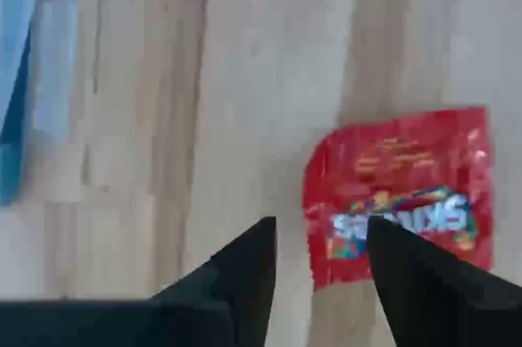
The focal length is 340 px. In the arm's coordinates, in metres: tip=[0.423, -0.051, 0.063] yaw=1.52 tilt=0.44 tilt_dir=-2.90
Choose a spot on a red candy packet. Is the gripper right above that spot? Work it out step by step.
Red candy packet: at (402, 198)
Spot straight below the gripper: (331, 225)
Offset right in the picture ≈ 0.030 m
Offset up in the picture ≈ 0.012 m
Picture right, in the arm's axes = (cos(yaw), sin(yaw)) = (cos(1.52), sin(1.52)) = (0.051, 0.999)
Picture up, in the arm's axes = (-sin(yaw), cos(yaw)) = (-0.999, 0.051)
Move = offset right * picture right + offset up * picture up = 0.030 * (0.051, 0.999) + 0.012 * (-0.999, 0.051) = (-0.010, 0.031) m
New position = tip + move = (0.423, -0.051) + (-0.010, 0.031) = (0.413, -0.020) m
Distance to move = sqrt((-0.010)^2 + 0.031^2) = 0.033 m
Lined up (within 0.02 m)? 0.033 >= 0.02, so no
